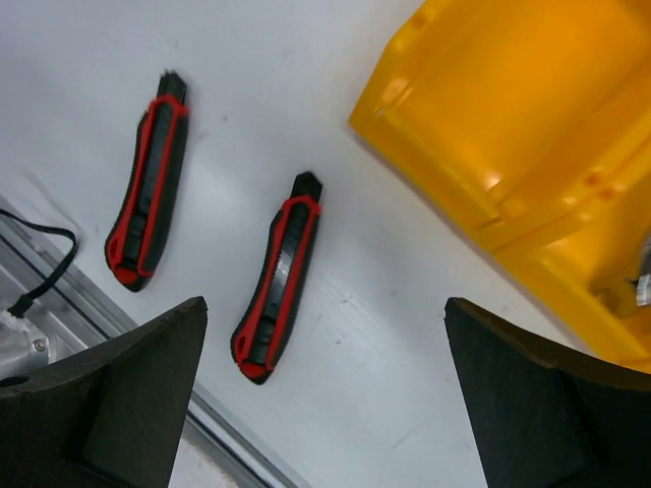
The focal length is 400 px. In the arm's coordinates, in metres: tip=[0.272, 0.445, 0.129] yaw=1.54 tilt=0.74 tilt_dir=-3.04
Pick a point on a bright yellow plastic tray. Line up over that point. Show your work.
Bright yellow plastic tray: at (510, 106)
Where the gripper would land: (351, 256)
Error right in the picture ≈ 0.105 m
Error up in the picture ≈ 0.101 m
Picture right, in the arm's axes = (cos(yaw), sin(yaw)) = (cos(1.54), sin(1.54)) = (0.031, 1.000)
Picture up, in the arm's axes = (-sin(yaw), cos(yaw)) = (-1.000, 0.031)
Move = error right × picture right + error up × picture up = 0.105 × (0.031, 1.000) + 0.101 × (-1.000, 0.031) = (-0.098, 0.108) m
Goal = tip + move = (0.272, 0.445) + (-0.098, 0.108) = (0.174, 0.553) m
Length of the move = √((-0.098)² + 0.108²) = 0.146 m
Lined up already (within 0.02 m)? 0.146 ≥ 0.02, so no
